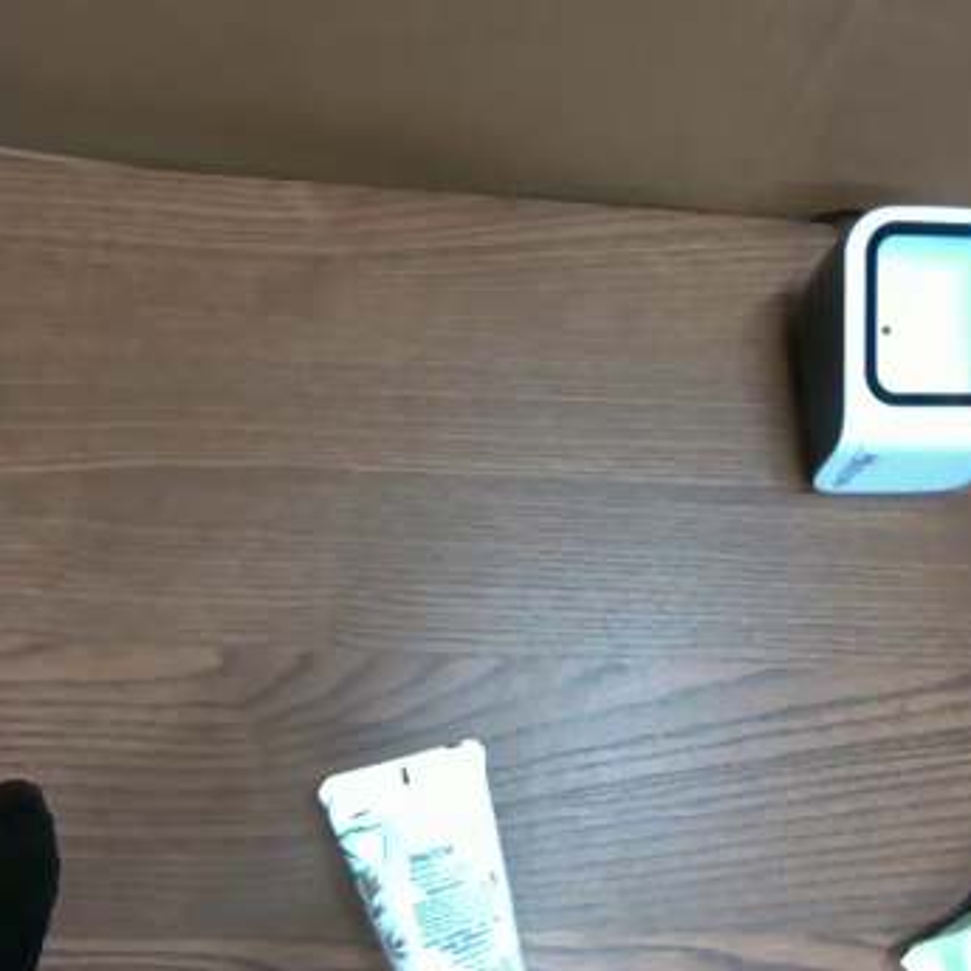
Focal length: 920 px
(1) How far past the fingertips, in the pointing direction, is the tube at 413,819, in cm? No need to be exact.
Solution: 22 centimetres more.
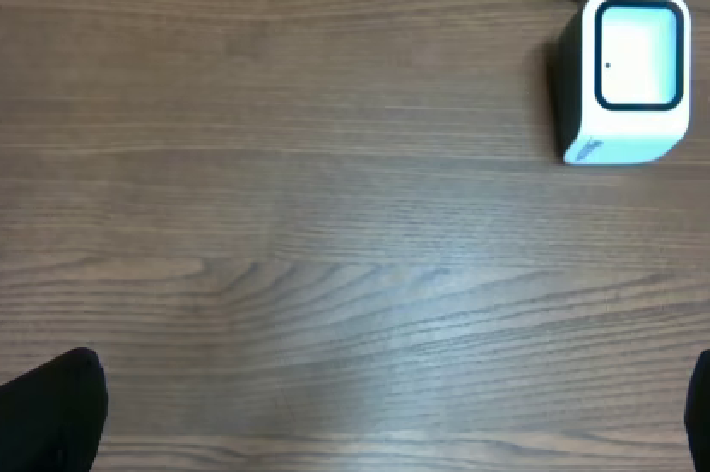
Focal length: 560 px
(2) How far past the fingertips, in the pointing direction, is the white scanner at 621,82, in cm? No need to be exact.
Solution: 34 centimetres more.
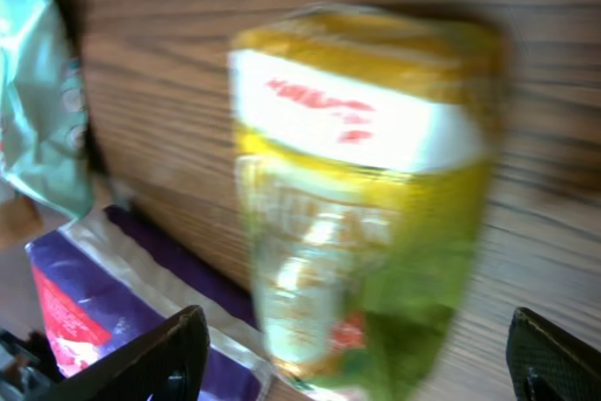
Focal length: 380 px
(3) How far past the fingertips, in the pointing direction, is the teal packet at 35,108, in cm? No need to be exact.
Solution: 10 centimetres more.
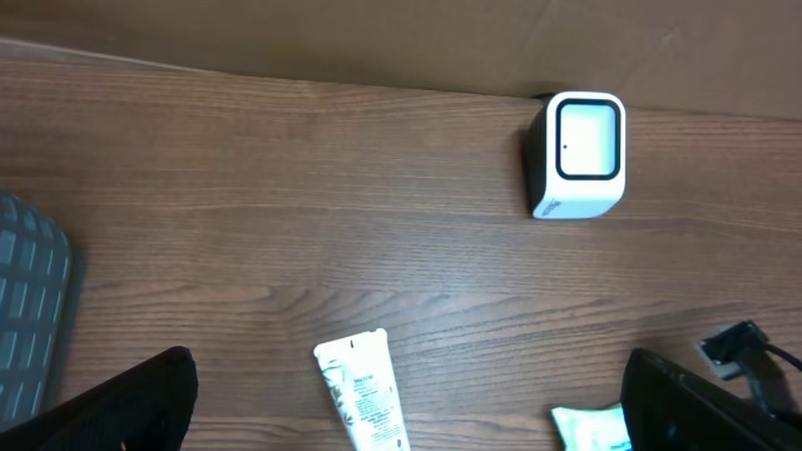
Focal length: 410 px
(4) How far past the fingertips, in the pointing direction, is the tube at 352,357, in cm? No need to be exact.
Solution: 22 centimetres more.
